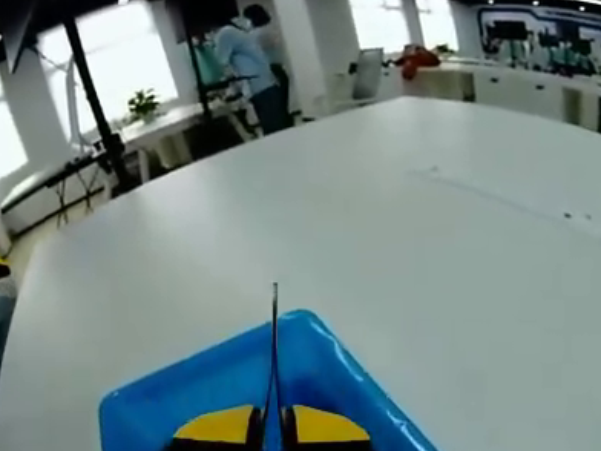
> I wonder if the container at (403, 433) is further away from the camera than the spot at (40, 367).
No.
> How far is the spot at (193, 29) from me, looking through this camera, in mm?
1396 millimeters.
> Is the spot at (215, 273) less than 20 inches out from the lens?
Yes.
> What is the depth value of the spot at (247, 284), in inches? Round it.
11 inches.
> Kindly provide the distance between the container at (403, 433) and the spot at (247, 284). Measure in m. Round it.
0.20 meters.
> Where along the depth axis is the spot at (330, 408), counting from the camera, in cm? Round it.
15 centimeters.
